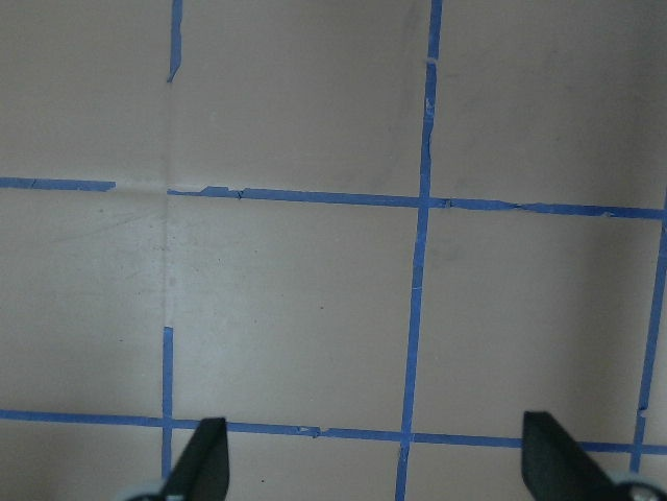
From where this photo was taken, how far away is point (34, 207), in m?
approximately 0.48 m
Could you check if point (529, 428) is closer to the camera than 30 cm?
yes
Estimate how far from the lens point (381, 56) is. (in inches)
approximately 18 in
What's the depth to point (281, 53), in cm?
approximately 46 cm
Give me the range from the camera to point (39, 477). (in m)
approximately 0.51 m
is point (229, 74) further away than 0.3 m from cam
yes
